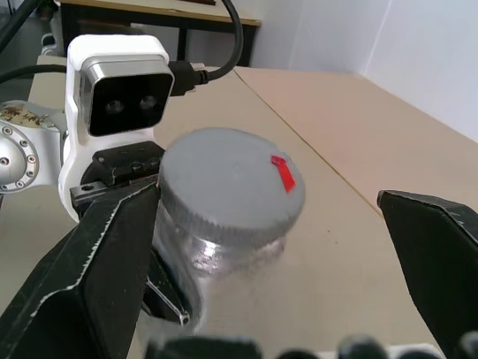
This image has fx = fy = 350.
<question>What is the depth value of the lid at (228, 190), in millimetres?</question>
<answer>Somewhere near 103 mm.</answer>
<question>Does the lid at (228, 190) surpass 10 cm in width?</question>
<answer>No.</answer>
